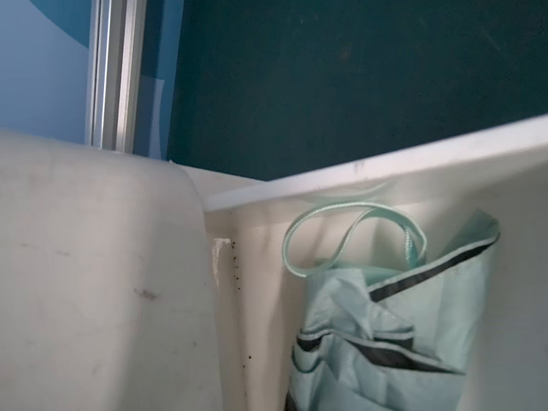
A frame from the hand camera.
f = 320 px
- range offset pixel 157,9 behind pixel 486,138 (inches): 10.2
- pixel 27,144 ↔ pixel 185,238 distance (inches): 1.8
- viewer distance to pixel 16,24 (inches): 10.9
- est. distance pixel 16,24 to pixel 157,9 (inches): 4.5
- measured depth of pixel 185,238 (inches): 4.3
